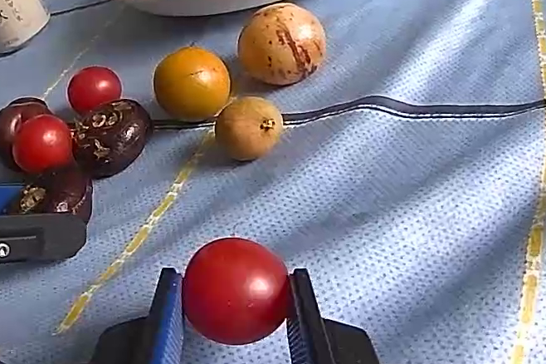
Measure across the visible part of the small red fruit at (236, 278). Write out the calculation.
True span ≈ 2.6 cm
Edge pixels: (236, 237), (236, 345)
Span in the image = 345 - 237 = 108 px
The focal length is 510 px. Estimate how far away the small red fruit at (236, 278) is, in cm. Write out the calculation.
Depth = focal length · true span / span in the image = 510 · 2.6 / 108 = 12.3 cm
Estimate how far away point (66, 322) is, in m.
0.18
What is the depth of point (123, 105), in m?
0.26
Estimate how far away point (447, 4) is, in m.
0.26
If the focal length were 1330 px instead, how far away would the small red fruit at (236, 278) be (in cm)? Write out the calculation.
Depth = focal length · true span / span in the image = 1330 · 2.6 / 108 = 32.0 cm
